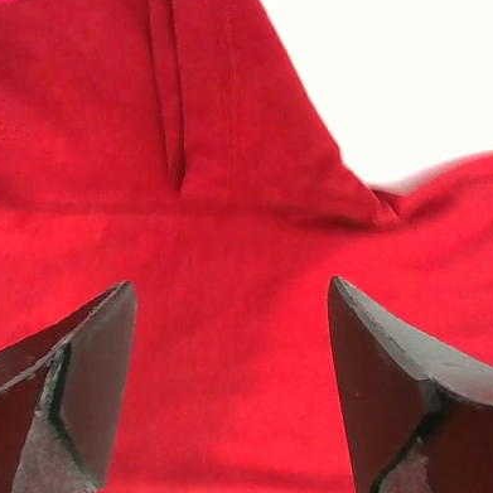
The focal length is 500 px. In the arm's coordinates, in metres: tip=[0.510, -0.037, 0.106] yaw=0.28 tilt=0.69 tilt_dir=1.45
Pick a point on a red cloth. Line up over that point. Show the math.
Red cloth: pixel (203, 231)
Where the gripper would land: (173, 228)
Offset right in the image ≈ 0.014 m
Offset up in the image ≈ -0.003 m
Image right, in the arm's axes = (cos(yaw), sin(yaw)) = (cos(0.28), sin(0.28)) = (0.961, 0.276)
Image up, in the arm's axes = (-sin(yaw), cos(yaw)) = (-0.276, 0.961)
Move = offset right × image right + offset up × image up = 0.014 × (0.961, 0.276) + (-0.003) × (-0.276, 0.961) = (0.014, 0.001) m
Goal = tip + move = (0.510, -0.037) + (0.014, 0.001) = (0.524, -0.036) m
Length of the move = √(0.014² + 0.001²) = 0.014 m
Lined up already (within 0.02 m)? 0.014 < 0.02, so yes
